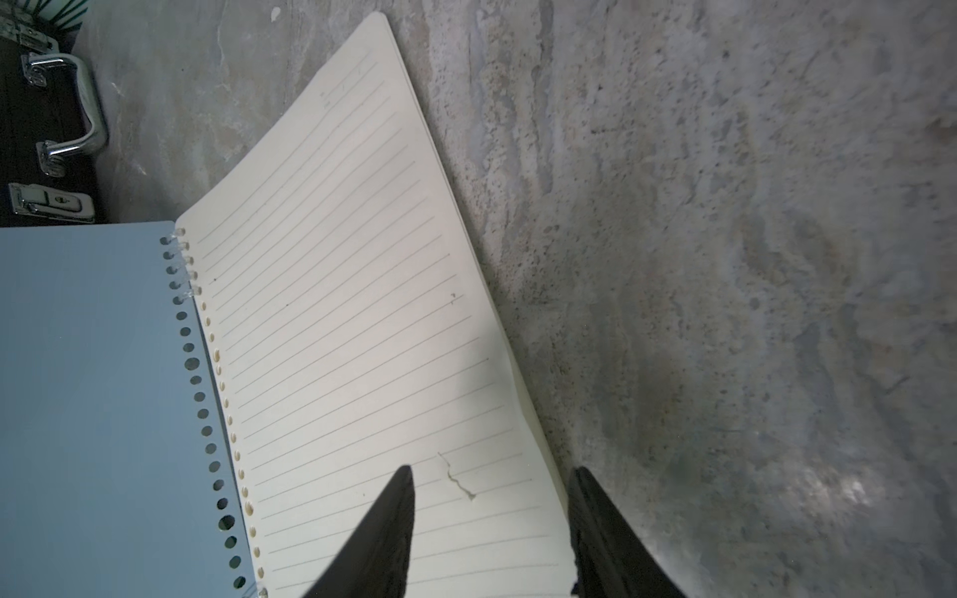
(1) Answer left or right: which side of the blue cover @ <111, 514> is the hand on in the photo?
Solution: right
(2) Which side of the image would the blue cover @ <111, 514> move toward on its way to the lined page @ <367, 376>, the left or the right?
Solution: right
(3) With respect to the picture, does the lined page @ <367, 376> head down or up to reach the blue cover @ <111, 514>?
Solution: down
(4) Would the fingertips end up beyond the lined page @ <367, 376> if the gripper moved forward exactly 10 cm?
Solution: yes
